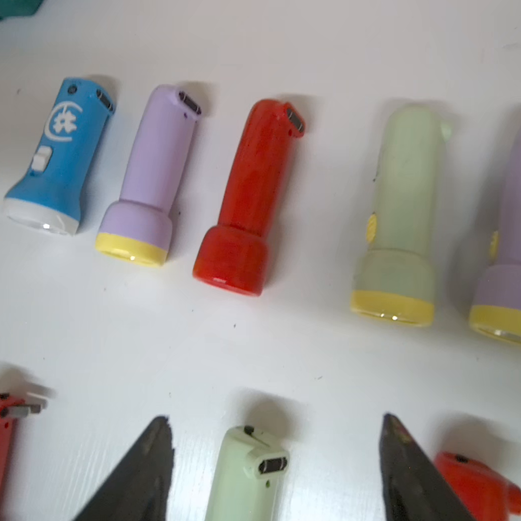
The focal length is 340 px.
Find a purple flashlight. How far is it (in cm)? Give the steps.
Pixel: (133, 239)
Opposite edges: (127, 260), (180, 89)
Apparent size = √((180 - 127)² + (260 - 89)²) = 179 px
True size ≈ 11.8 cm
Depth = focal length · true size / apparent size = 340 · 11.8 / 179 = 22.4 cm
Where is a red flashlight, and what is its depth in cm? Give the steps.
Pixel: (233, 254)
Opposite edges: (224, 288), (284, 102)
Apparent size = √((284 - 224)² + (288 - 102)²) = 195 px
True size ≈ 12.1 cm
Depth = focal length · true size / apparent size = 340 · 12.1 / 195 = 21.1 cm
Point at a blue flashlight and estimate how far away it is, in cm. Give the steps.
Pixel: (42, 201)
Opposite edges: (36, 228), (83, 79)
Apparent size = √((83 - 36)² + (228 - 79)²) = 156 px
True size ≈ 11.6 cm
Depth = focal length · true size / apparent size = 340 · 11.6 / 156 = 25.3 cm
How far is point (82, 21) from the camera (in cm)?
31.8
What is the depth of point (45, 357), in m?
0.253
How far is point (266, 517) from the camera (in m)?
0.191
